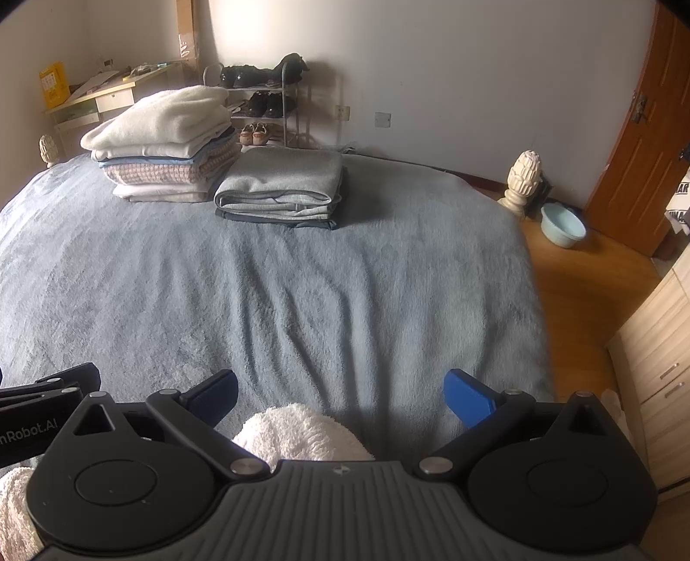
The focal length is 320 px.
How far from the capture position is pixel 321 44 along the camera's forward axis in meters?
1.307

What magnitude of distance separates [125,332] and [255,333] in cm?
22.5

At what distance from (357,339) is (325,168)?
383 millimetres

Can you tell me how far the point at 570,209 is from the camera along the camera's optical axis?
5.437 feet

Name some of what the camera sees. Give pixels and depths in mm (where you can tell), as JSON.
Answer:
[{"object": "white fluffy garment", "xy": [297, 436]}, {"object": "wooden door", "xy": [644, 128]}, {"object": "blue-grey bed", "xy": [302, 280], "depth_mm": 521}, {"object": "light blue basin", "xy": [562, 224], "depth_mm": 1541}]

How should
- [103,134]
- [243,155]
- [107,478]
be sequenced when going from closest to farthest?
[107,478], [103,134], [243,155]

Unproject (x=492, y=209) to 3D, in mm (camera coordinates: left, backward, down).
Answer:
(-352, -709, -172)

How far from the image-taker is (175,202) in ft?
2.103

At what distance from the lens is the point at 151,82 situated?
3.744 ft

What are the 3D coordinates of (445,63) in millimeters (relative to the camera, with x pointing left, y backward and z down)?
(-501, -1312, -1092)

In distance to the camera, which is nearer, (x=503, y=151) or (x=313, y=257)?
(x=313, y=257)

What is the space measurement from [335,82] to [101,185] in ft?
4.088

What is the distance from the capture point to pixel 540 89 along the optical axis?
1.259 m

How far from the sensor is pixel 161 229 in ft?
1.907

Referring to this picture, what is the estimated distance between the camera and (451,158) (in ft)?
5.517

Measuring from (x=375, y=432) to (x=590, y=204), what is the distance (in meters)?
1.987

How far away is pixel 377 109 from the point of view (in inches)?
61.09

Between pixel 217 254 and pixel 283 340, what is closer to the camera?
pixel 283 340
